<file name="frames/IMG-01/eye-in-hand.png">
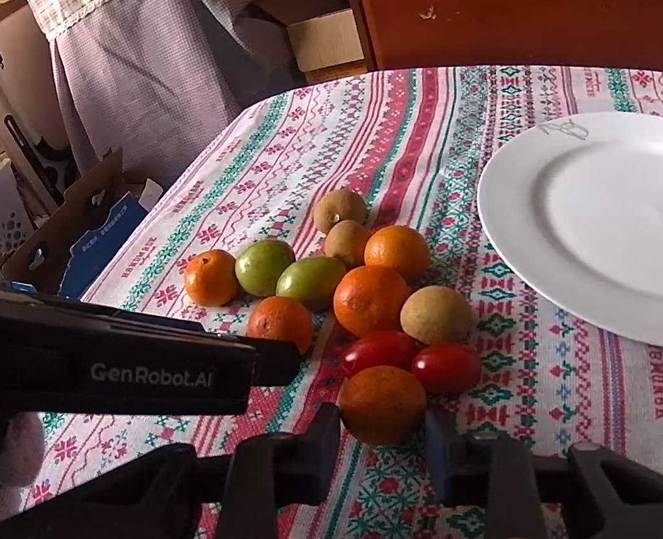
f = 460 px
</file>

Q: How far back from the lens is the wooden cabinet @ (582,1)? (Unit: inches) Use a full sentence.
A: The wooden cabinet @ (582,1) has a depth from the camera of 12.2 inches.
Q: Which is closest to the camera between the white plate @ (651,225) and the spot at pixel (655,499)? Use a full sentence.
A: The white plate @ (651,225) and the spot at pixel (655,499) differ in depth, and the closer of them is the spot at pixel (655,499).
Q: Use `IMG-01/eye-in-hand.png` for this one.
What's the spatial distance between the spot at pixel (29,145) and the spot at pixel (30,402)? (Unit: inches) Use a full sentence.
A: Measured in 3D, the distance from the spot at pixel (29,145) to the spot at pixel (30,402) is 31.5 inches.
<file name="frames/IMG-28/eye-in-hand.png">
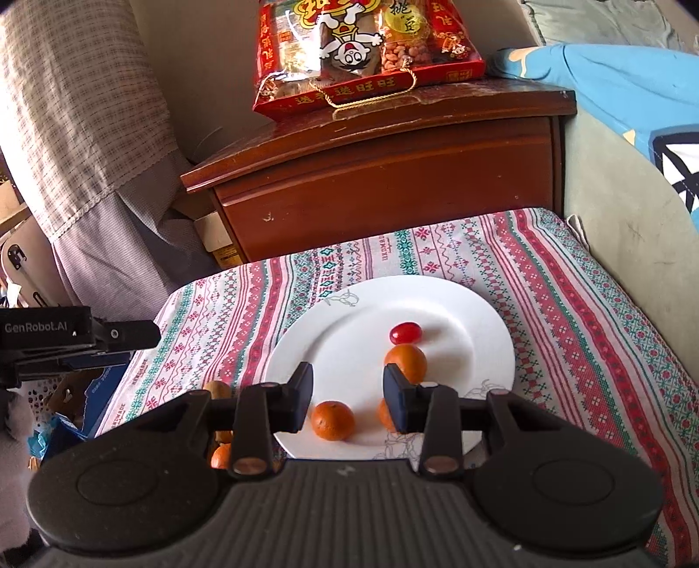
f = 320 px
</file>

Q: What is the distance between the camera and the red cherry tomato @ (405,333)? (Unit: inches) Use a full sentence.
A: In this image, the depth of the red cherry tomato @ (405,333) is roughly 10.5 inches.
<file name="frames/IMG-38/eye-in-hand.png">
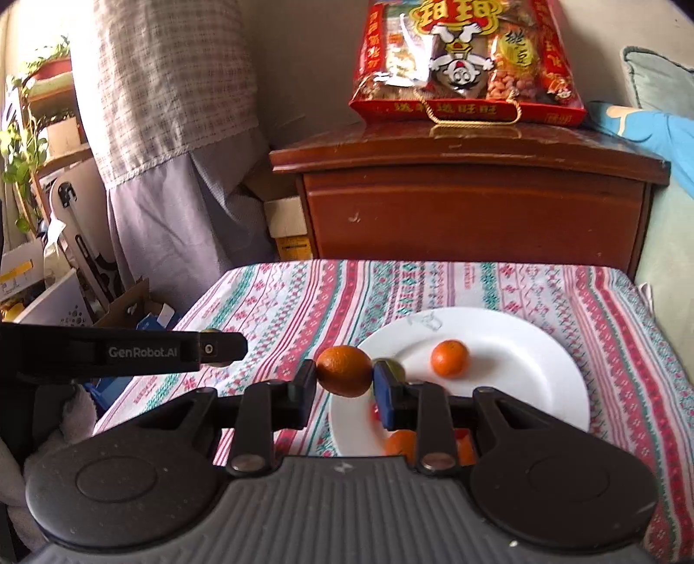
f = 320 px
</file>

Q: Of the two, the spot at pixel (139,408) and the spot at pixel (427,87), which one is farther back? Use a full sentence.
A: Of the spot at pixel (139,408) and the spot at pixel (427,87), the camera is farther from the spot at pixel (427,87).
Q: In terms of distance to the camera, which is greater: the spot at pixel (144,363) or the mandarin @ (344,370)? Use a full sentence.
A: Of the spot at pixel (144,363) and the mandarin @ (344,370), the one sitting further away is the mandarin @ (344,370).
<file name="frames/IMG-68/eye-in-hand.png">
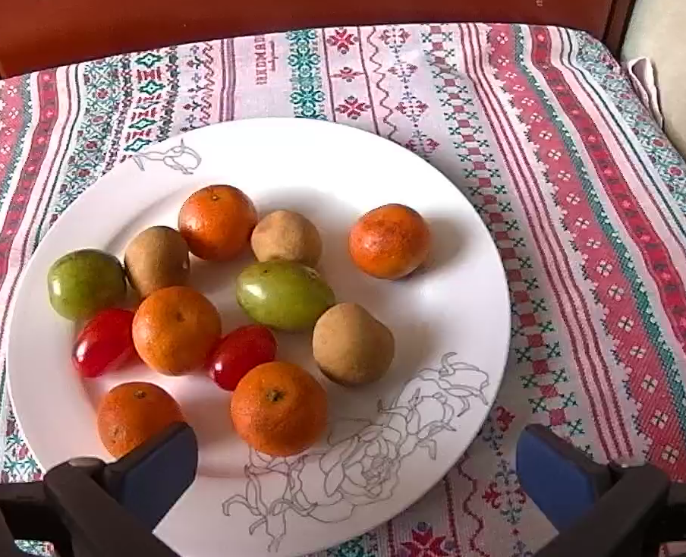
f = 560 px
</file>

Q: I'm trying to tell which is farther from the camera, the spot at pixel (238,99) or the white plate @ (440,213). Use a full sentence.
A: Between the spot at pixel (238,99) and the white plate @ (440,213), the one lying at greater depth is the spot at pixel (238,99).
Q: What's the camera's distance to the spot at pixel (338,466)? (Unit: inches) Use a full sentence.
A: The spot at pixel (338,466) lies at roughly 7.2 inches from the camera.
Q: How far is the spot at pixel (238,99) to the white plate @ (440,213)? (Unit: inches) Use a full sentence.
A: The straight-line distance between the spot at pixel (238,99) and the white plate @ (440,213) is 5.7 inches.
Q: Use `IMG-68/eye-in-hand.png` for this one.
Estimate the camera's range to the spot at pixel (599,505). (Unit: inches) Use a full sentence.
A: From the look of it, the spot at pixel (599,505) is 2.9 inches from the camera.
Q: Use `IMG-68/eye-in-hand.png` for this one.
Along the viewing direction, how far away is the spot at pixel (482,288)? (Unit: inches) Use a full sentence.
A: The z-distance from the camera to the spot at pixel (482,288) is 8.6 inches.
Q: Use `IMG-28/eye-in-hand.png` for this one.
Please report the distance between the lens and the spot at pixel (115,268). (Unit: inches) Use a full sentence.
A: The image puts the spot at pixel (115,268) at a depth of 21.0 inches.
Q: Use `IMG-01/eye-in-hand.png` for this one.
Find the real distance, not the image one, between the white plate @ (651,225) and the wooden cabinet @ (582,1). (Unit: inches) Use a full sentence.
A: distance from the white plate @ (651,225) to the wooden cabinet @ (582,1) is roughly 9.2 inches
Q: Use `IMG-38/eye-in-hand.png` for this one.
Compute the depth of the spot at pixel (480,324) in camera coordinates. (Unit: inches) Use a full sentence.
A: From the lens, the spot at pixel (480,324) is about 11.3 inches away.
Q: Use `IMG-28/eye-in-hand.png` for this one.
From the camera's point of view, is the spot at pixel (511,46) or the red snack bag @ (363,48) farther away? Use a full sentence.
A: Of the red snack bag @ (363,48) and the spot at pixel (511,46), the one farther from the camera is the spot at pixel (511,46).
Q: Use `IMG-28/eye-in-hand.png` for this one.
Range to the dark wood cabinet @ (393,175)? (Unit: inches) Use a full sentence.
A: In camera coordinates, the dark wood cabinet @ (393,175) has a depth of 14.2 inches.
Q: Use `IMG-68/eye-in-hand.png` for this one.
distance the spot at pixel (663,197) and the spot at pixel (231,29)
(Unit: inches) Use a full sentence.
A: The spot at pixel (231,29) lies at a distance from the spot at pixel (663,197) of about 10.9 inches.
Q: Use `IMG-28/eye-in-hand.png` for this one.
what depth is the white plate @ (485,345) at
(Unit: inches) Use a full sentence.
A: Relative to the camera, the white plate @ (485,345) sits at a depth of 9.4 inches.
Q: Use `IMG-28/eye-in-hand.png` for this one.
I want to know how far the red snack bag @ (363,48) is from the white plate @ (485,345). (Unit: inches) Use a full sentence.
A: The distance separating the red snack bag @ (363,48) and the white plate @ (485,345) is roughly 18.6 inches.
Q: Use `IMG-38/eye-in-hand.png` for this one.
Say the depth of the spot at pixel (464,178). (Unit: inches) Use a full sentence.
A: Measured from the camera, the spot at pixel (464,178) is 12.7 inches away.
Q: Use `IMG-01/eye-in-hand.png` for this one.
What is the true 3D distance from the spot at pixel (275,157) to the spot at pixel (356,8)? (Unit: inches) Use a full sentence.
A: The real-world distance between the spot at pixel (275,157) and the spot at pixel (356,8) is approximately 6.9 inches.
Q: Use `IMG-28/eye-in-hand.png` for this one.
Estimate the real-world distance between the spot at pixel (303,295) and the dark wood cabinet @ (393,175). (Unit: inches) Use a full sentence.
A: The vector from the spot at pixel (303,295) to the dark wood cabinet @ (393,175) has a length of 6.9 inches.
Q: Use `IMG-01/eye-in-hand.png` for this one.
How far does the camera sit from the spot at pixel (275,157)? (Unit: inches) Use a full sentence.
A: The estimated depth of the spot at pixel (275,157) from the camera is 15.2 inches.
